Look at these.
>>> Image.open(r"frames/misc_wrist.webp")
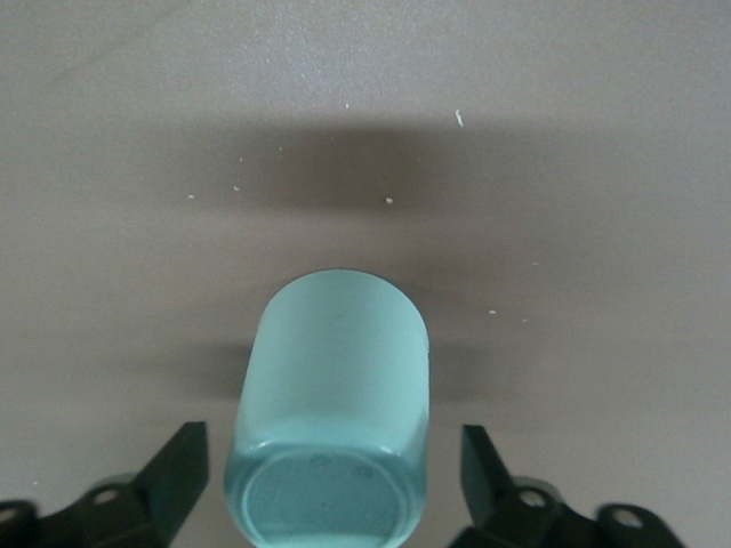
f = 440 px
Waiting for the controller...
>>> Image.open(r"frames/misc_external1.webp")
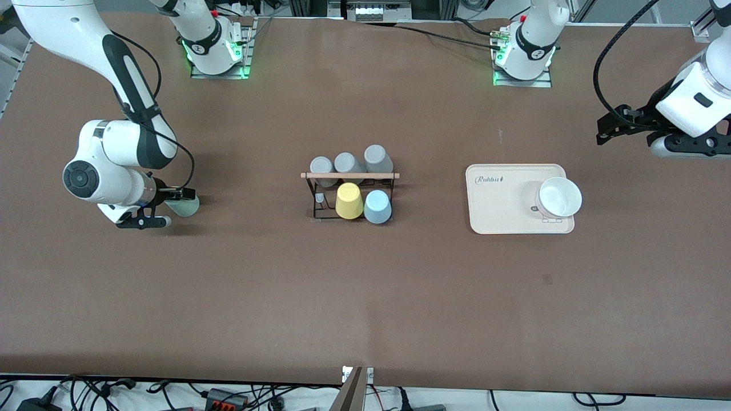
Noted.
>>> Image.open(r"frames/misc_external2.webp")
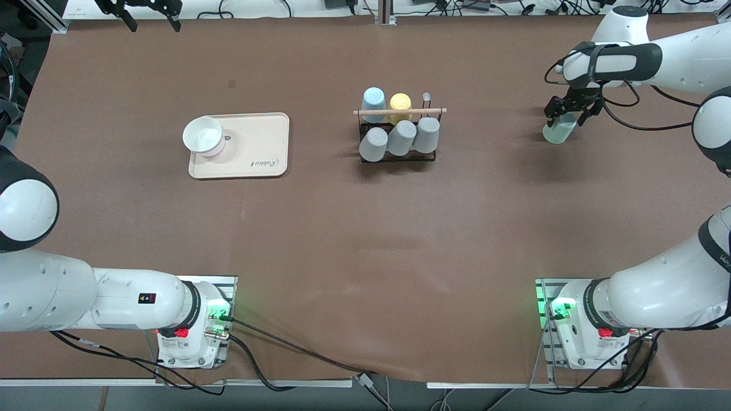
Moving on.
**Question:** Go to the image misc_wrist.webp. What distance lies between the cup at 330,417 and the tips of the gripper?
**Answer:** The Euclidean distance from the gripper fingertips to the cup at 330,417 is 56 millimetres.

